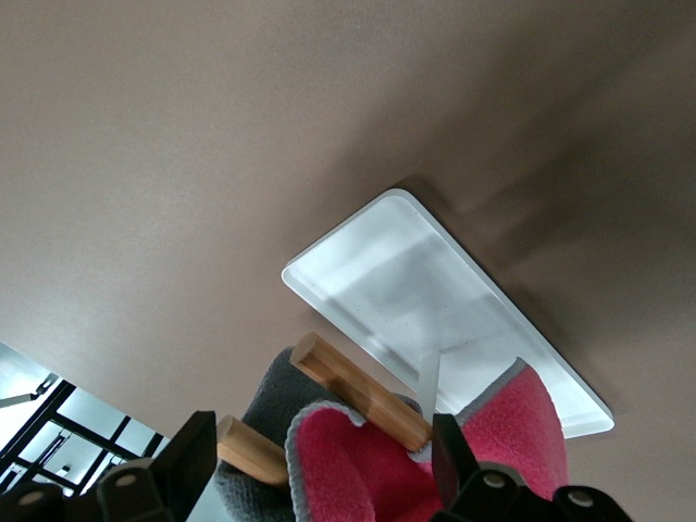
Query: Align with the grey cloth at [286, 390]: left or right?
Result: left
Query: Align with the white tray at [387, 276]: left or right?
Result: right
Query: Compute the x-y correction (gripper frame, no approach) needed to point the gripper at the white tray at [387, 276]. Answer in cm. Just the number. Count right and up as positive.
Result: 3.2, 4.7
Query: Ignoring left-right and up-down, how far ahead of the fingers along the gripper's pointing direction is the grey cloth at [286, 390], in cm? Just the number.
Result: 4.2
